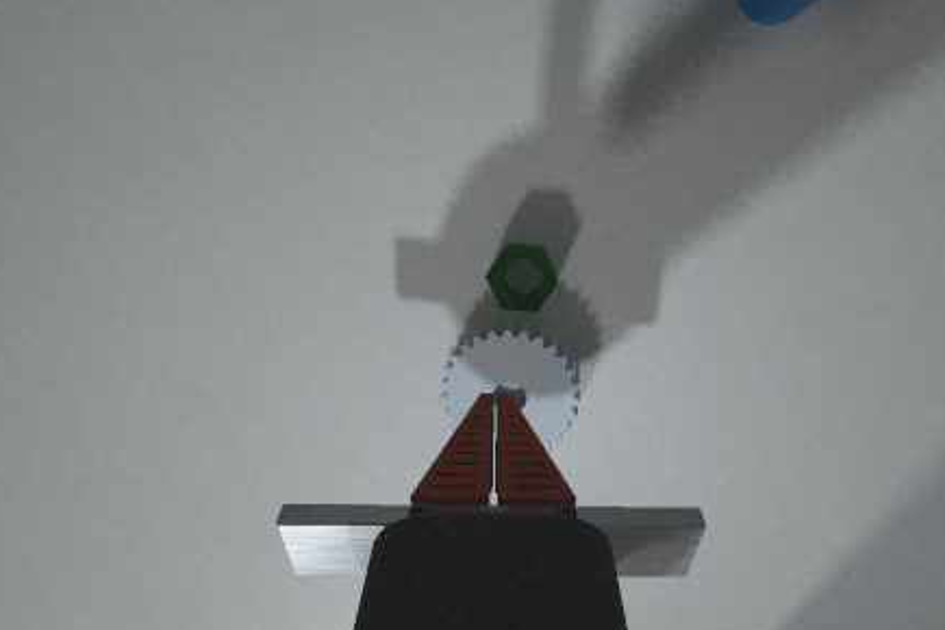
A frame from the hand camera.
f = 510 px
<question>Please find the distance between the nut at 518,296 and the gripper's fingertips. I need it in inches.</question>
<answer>2.4 inches</answer>
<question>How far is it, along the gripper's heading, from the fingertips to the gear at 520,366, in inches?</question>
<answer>1.7 inches</answer>
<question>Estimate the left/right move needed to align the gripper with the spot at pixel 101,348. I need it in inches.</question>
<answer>Left by 7.7 inches</answer>
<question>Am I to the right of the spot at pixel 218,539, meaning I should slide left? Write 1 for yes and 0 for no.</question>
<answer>1</answer>
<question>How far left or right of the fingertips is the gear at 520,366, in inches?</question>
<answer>Right by 0.4 inches</answer>
